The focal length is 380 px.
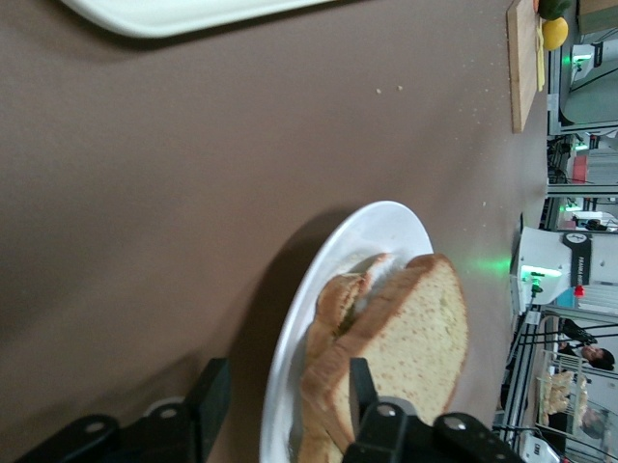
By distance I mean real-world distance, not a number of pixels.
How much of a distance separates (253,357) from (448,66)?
0.396 meters

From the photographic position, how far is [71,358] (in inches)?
4.89

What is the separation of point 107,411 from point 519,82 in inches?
33.56

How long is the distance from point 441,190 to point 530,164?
81.5cm

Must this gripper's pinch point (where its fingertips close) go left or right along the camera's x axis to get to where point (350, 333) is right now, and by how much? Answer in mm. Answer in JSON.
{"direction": "right", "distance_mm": 32}

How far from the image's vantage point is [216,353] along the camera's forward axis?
0.173m

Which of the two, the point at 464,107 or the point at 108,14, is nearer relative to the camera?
the point at 108,14

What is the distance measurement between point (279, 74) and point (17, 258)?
0.147 meters

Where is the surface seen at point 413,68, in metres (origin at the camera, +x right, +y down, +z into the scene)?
(0.095, -0.157, 0.347)

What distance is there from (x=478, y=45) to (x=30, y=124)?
1.895 feet

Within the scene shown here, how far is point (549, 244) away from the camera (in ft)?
2.836

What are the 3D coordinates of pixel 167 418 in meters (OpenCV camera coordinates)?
(-0.043, 0.055, 0.112)

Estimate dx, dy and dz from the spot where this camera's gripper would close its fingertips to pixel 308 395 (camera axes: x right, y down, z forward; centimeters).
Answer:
(0.9, 2.0, 2.6)

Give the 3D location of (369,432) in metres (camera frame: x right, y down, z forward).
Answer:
(0.016, 0.054, 0.102)

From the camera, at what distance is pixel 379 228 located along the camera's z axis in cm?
25.6

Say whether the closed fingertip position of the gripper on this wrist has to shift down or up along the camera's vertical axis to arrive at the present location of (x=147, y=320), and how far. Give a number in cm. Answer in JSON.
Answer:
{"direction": "up", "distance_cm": 2.9}

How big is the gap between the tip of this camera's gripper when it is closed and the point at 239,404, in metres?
0.041

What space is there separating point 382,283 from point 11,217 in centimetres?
19.7

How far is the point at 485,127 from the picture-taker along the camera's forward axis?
0.587m

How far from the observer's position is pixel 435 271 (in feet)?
0.816

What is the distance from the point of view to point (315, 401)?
0.620 feet

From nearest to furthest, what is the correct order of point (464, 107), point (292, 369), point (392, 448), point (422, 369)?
point (392, 448)
point (292, 369)
point (422, 369)
point (464, 107)

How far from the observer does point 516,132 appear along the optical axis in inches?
32.07

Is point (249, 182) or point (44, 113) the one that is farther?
point (249, 182)

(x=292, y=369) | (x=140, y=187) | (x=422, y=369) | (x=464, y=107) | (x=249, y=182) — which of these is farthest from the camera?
(x=464, y=107)

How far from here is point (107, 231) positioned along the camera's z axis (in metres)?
0.132
